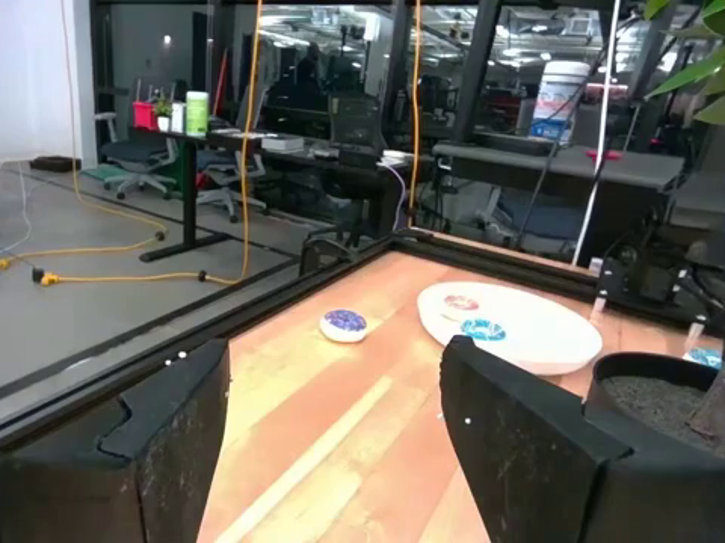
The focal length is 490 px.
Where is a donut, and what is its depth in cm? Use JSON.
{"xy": [342, 323], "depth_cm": 52.2}
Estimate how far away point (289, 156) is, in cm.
220.1
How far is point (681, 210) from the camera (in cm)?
58.2
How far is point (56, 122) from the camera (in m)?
4.63
